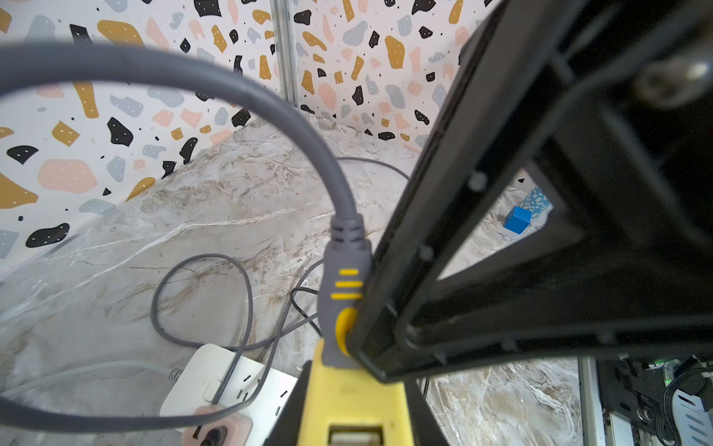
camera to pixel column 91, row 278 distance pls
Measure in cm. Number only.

34.0

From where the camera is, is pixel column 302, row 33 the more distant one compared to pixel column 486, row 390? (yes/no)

Yes

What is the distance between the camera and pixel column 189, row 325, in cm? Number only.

31.4

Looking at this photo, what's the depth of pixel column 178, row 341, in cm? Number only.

30.1

